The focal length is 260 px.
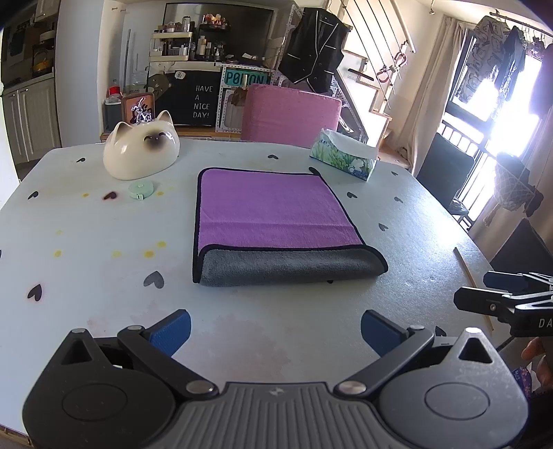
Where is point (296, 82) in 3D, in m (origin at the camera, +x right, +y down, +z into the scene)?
(0.158, -1.308, 1.674)

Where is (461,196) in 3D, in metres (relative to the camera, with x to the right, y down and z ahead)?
(1.980, -0.588, 2.172)

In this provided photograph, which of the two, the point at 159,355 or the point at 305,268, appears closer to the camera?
the point at 159,355

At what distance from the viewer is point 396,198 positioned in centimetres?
62.5

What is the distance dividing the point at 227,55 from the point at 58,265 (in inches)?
87.09

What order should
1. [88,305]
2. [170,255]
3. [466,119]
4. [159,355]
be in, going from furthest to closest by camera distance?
[466,119]
[170,255]
[88,305]
[159,355]

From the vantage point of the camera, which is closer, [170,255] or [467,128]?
[170,255]

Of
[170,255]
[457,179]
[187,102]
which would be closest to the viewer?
[170,255]

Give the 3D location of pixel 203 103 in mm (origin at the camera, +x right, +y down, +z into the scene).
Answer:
(-572, -1179, 1745)

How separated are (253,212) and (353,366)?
0.960ft

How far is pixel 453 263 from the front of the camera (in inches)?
18.78

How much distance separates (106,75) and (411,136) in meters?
3.181

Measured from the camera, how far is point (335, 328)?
12.40 inches

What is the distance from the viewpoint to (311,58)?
151.3 centimetres

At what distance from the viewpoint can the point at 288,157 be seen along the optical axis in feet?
2.135

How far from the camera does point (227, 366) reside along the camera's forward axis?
25.4 cm

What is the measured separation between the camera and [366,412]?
0.050m

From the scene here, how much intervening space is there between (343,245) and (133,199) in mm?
377

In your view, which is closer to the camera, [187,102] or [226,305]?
[226,305]

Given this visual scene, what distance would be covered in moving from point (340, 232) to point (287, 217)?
10.1 cm

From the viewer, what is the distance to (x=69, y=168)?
445mm

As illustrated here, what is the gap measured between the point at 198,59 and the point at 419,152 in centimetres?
246.7

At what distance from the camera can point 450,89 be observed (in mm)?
1859
